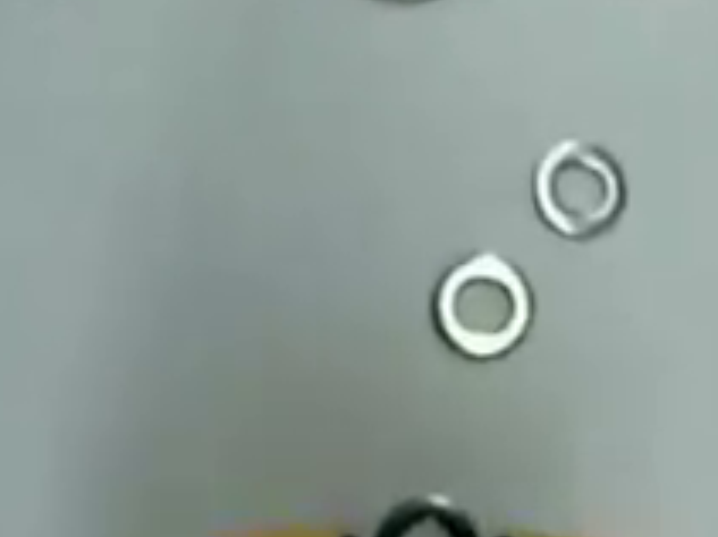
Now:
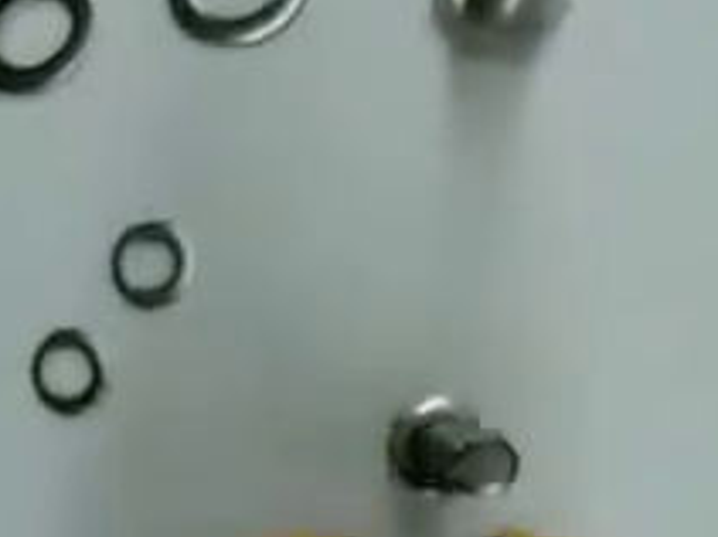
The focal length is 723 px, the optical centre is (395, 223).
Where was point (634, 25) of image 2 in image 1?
out of view
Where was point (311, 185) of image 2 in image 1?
out of view
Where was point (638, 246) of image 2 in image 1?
out of view
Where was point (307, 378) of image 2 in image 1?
out of view
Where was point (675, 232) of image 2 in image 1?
out of view
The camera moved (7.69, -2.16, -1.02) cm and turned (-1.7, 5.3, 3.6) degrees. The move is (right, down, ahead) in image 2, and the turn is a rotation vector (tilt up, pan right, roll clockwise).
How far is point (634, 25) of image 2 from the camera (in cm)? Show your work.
In image 1: out of view, so can't triangulate
Estimated depth ≈ 17.7 cm
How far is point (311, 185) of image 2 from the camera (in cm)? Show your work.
In image 1: out of view, so can't triangulate
Estimated depth ≈ 16.1 cm
